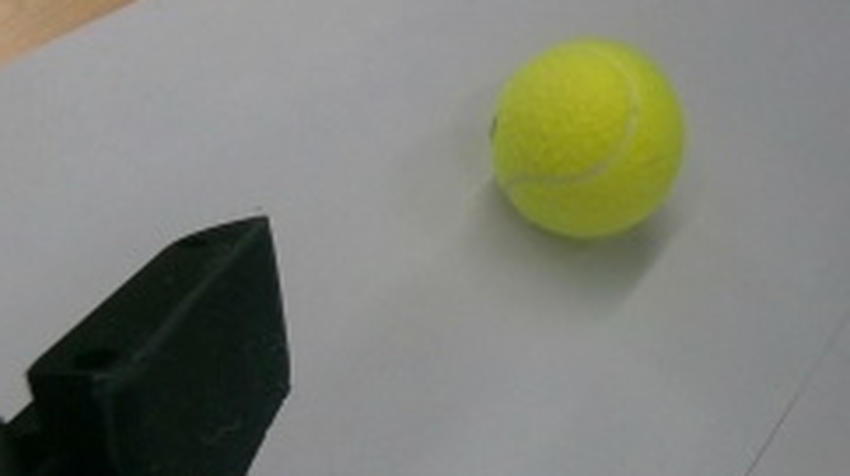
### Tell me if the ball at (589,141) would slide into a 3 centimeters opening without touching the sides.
No.

